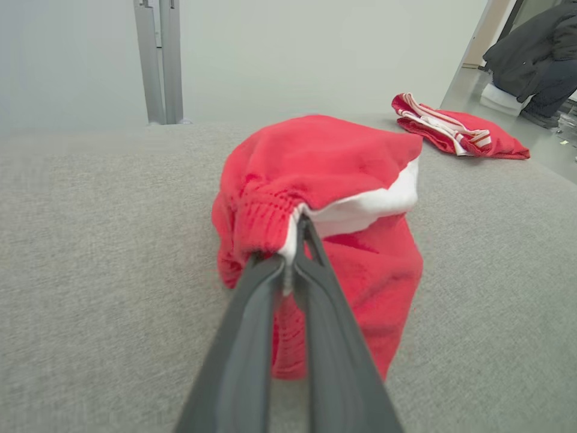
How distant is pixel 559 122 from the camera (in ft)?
7.40

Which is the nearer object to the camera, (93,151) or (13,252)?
(13,252)

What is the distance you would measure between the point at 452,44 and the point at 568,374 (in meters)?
1.04

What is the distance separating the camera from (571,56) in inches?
70.57

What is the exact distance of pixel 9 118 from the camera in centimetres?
50.1

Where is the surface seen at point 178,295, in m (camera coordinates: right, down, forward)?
(-0.070, 0.050, 0.184)

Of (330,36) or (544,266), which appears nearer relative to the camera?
(544,266)

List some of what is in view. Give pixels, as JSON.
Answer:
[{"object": "ribbed hem", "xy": [261, 216]}]

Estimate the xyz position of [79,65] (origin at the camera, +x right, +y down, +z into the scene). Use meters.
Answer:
(-0.388, -0.279, 0.506)

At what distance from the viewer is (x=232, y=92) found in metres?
0.68

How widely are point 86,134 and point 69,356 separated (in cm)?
26.3

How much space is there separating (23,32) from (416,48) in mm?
956

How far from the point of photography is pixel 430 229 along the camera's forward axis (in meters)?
0.28

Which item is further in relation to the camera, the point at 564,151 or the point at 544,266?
the point at 564,151

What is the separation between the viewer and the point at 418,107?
0.48 m

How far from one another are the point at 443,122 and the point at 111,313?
1.599 ft

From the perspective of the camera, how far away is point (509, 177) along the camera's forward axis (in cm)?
42.4

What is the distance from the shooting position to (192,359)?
0.16 metres
